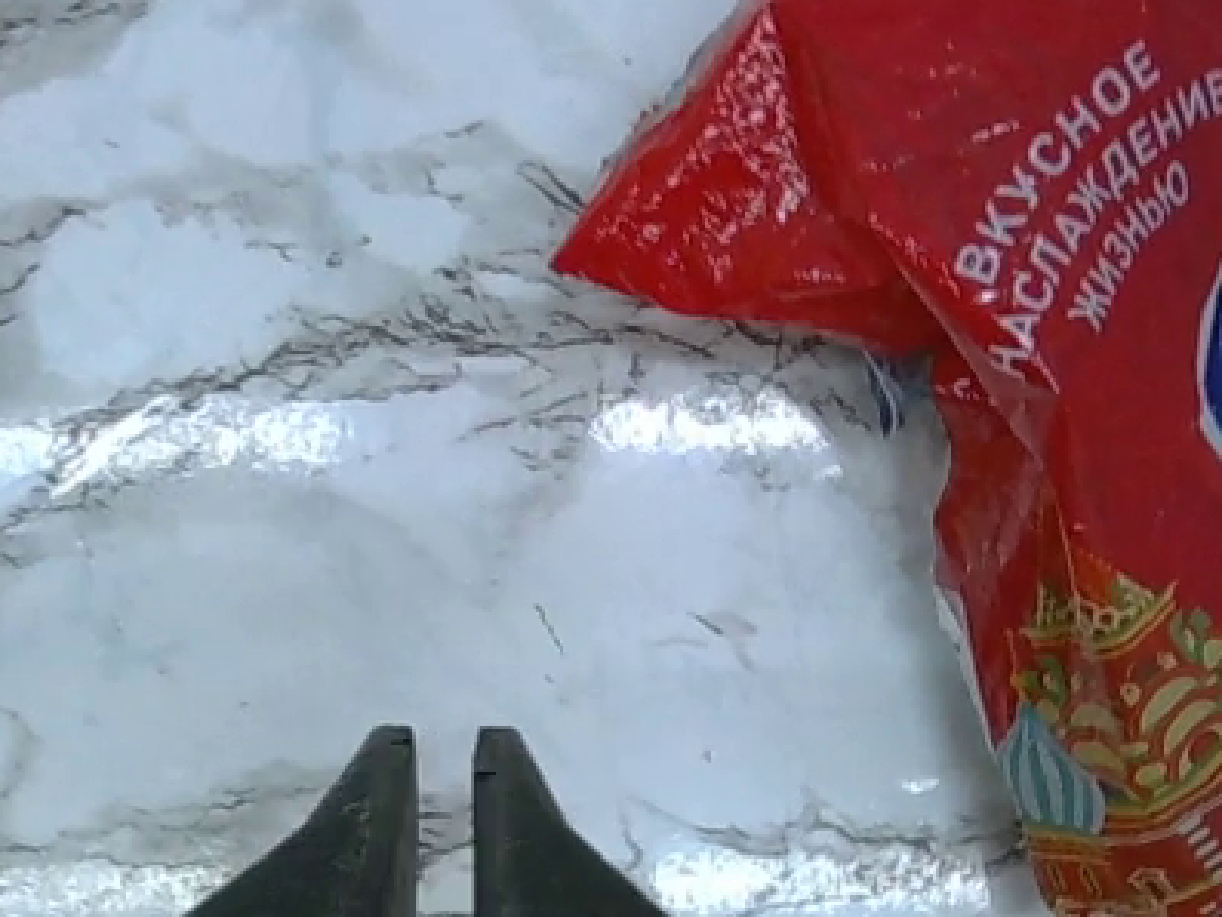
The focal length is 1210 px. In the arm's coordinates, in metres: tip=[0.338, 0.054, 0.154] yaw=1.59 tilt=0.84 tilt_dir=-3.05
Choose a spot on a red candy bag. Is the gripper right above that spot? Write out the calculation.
Red candy bag: pixel (1143, 106)
Going straight down, the gripper lands at: (515, 661)
Offset right in the picture ≈ 0.110 m
Offset up in the picture ≈ 0.099 m
Picture right, in the arm's axes = (cos(yaw), sin(yaw)) = (cos(1.59), sin(1.59)) = (-0.019, 1.000)
Picture up, in the arm's axes = (-sin(yaw), cos(yaw)) = (-1.000, -0.019)
Move = offset right × picture right + offset up × picture up = 0.110 × (-0.019, 1.000) + 0.099 × (-1.000, -0.019) = (-0.101, 0.108) m
New position = tip + move = (0.338, 0.054) + (-0.101, 0.108) = (0.237, 0.162) m
Distance to move = √((-0.101)² + 0.108²) = 0.148 m
Lined up (within 0.02 m)? 0.148 ≥ 0.02, so no
